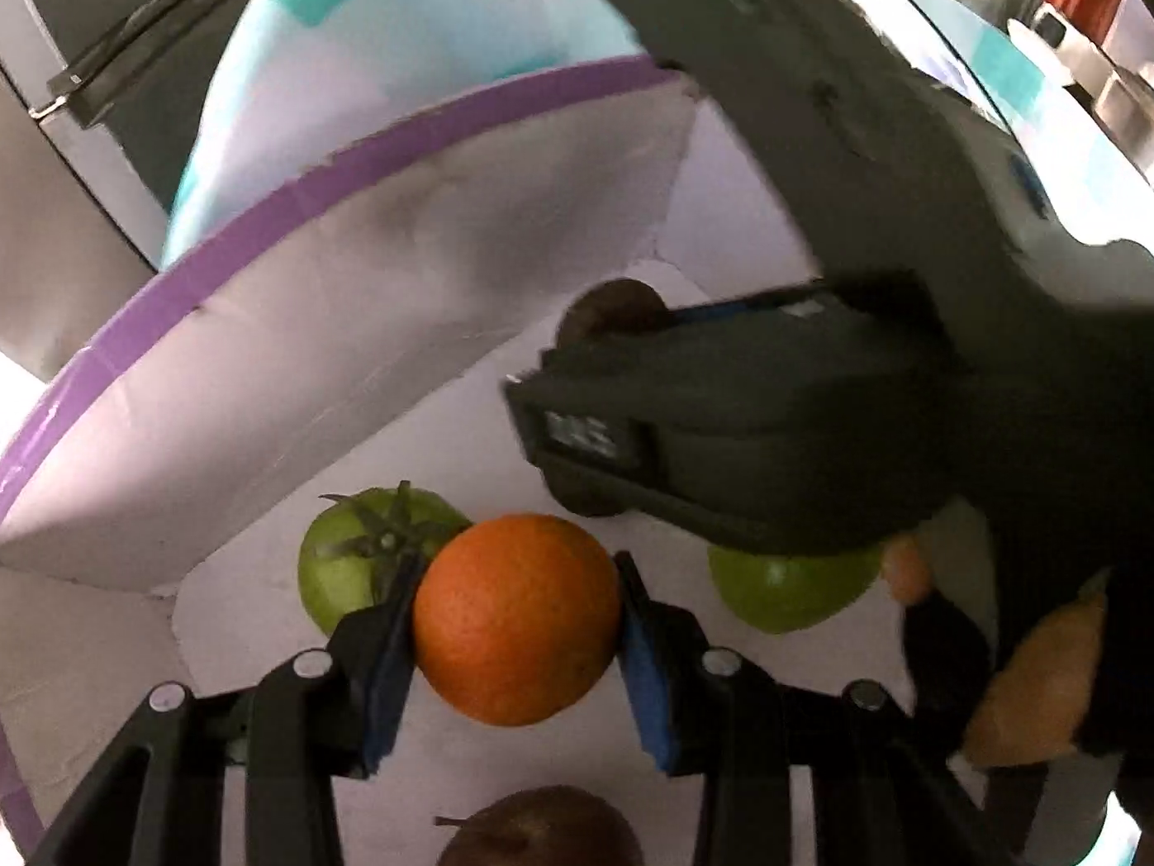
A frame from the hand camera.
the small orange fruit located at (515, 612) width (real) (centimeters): 4.0
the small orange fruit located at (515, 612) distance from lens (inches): 3.4
